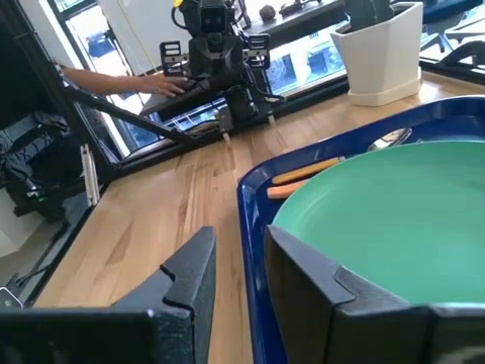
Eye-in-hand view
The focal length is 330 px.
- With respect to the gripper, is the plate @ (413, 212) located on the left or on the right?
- right
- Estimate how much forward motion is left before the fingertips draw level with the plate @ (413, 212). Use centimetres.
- 20.5 centimetres
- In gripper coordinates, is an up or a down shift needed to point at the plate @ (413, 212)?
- down
